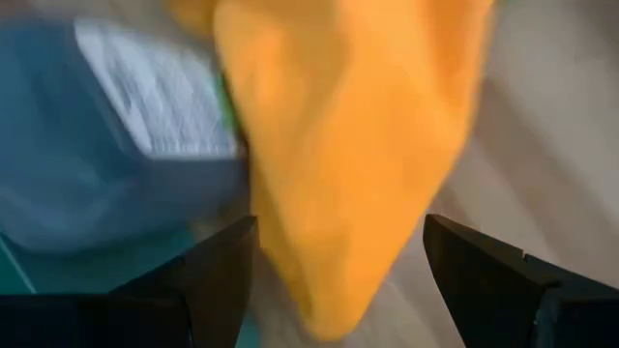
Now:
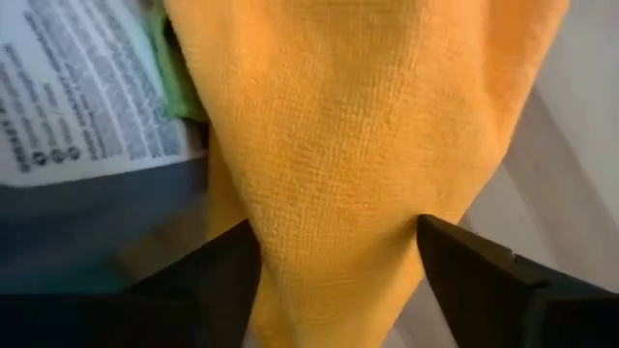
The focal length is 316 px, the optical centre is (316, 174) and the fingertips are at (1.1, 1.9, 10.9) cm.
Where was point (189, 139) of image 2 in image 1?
[235, 147]
